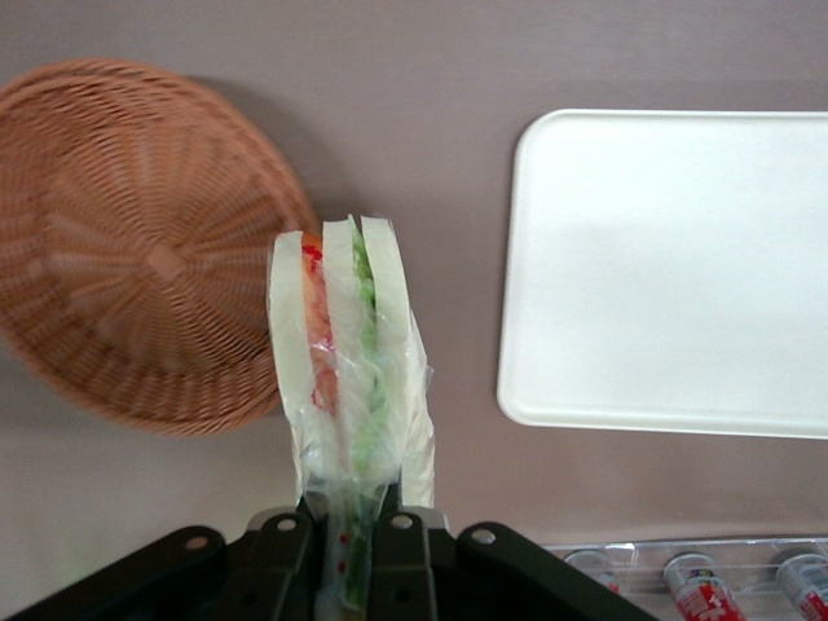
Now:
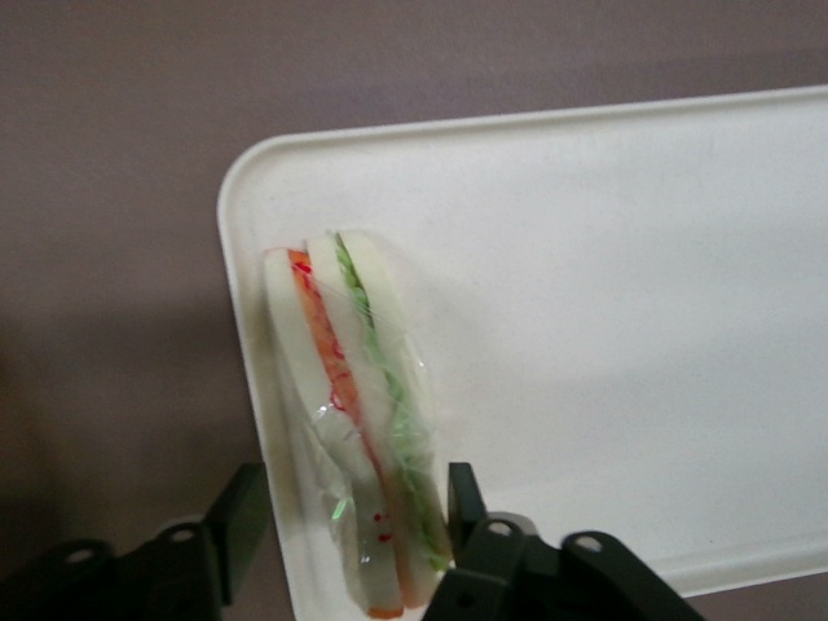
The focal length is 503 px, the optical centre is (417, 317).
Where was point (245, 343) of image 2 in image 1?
[510, 227]
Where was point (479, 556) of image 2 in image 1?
on the gripper
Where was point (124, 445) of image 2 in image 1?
[424, 276]
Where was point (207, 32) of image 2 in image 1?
[533, 36]
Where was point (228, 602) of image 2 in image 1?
on the gripper
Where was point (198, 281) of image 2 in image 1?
[490, 186]
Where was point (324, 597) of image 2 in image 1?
[514, 386]
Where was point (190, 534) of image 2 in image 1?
on the gripper
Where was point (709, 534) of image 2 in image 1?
[766, 402]
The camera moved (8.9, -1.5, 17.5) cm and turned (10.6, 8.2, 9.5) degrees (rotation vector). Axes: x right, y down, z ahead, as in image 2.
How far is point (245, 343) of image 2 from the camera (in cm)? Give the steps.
Same point in image 1: (510, 227)
Lens distortion: small
Corrected for the turn = (510, 227) rotated by (-10.6, -8.2, -9.5) degrees = (428, 314)
Parallax in x = 428 - 245 = 183 px
Pixels from centre = 428 - 417 = 11 px
Depth = (focal length * move right - pixels from centre * move ahead) / parallax = (503 * 8.9 - 11 * 17.5) / 183 = (4476.7 - 192.5) / 183 = 4284.2 / 183 = 23.4 cm
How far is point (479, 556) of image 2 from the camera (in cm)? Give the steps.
Same point in image 1: it moves with the camera, so can't triangulate
Depth ~ 10.4 cm
